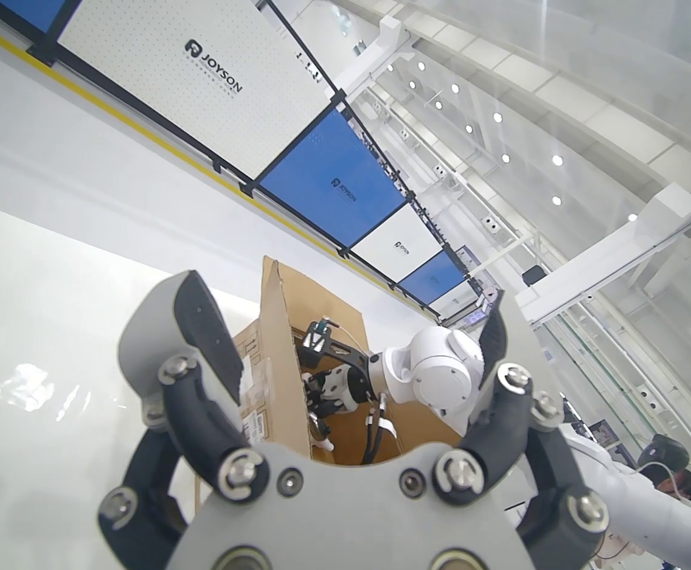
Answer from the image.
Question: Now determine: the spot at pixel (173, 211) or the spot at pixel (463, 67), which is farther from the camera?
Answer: The spot at pixel (463, 67).

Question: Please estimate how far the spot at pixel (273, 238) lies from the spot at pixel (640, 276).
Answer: 6.83 m.

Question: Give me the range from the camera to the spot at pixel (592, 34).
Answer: 3.62 m.

